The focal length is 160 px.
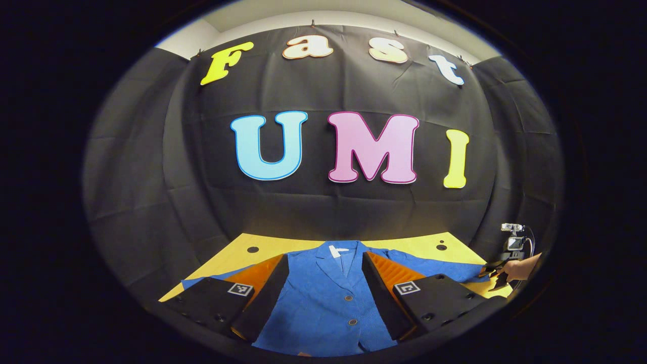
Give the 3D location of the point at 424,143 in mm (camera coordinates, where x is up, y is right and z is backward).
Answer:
(175, 378, -498)

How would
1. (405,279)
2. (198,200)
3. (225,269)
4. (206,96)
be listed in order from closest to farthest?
(405,279)
(225,269)
(206,96)
(198,200)

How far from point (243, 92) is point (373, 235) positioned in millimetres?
872

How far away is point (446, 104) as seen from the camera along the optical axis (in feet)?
1.437

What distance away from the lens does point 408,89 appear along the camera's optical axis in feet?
1.464

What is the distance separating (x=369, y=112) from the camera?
0.491 metres

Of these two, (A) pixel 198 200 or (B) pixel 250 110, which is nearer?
(B) pixel 250 110

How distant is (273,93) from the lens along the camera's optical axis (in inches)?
19.52

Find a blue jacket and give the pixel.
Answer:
[323,298]

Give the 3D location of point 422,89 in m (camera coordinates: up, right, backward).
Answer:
(0.426, 0.391, -0.436)

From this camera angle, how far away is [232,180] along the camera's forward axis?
2.010 feet

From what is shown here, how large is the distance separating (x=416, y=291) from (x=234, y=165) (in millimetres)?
693

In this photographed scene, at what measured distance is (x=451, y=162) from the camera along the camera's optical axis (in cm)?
50.3

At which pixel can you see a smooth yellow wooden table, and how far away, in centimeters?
(404, 244), 58.2 centimeters

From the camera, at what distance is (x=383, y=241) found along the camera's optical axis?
0.626 meters

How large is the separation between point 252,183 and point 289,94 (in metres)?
0.415

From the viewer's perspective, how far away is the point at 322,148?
1.793ft

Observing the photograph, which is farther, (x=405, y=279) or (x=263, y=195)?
(x=263, y=195)

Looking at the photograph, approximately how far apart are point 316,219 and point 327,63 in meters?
0.713
